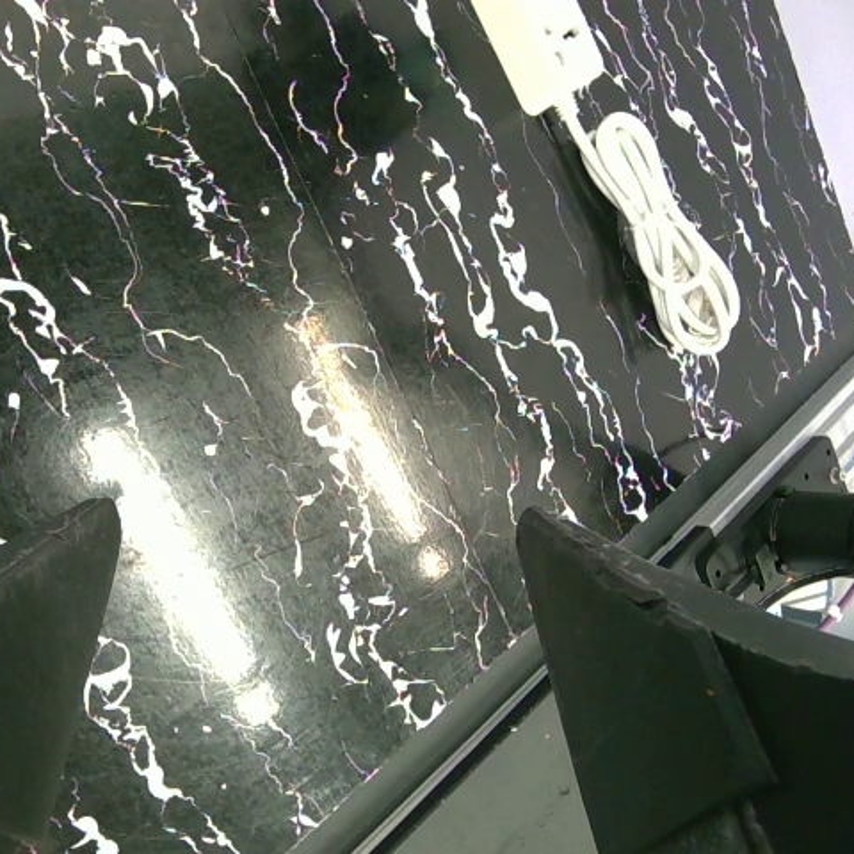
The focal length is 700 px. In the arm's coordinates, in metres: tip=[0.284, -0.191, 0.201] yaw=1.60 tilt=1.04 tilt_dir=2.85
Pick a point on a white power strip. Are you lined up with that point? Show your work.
White power strip: at (545, 43)
Where the gripper would land if lowered vertically: (125, 510)
Offset right in the picture ≈ 0.228 m
Offset up in the picture ≈ 0.280 m
Picture right, in the arm's axes = (cos(yaw), sin(yaw)) = (cos(1.60), sin(1.60)) = (-0.029, 1.000)
Picture up, in the arm's axes = (-sin(yaw), cos(yaw)) = (-1.000, -0.029)
Move = offset right × picture right + offset up × picture up = 0.228 × (-0.029, 1.000) + 0.280 × (-1.000, -0.029) = (-0.287, 0.220) m
Goal = tip + move = (0.284, -0.191) + (-0.287, 0.220) = (-0.003, 0.029) m
Length of the move = √((-0.287)² + 0.220²) = 0.362 m
Lined up (within 0.02 m)? 0.362 ≥ 0.02, so no
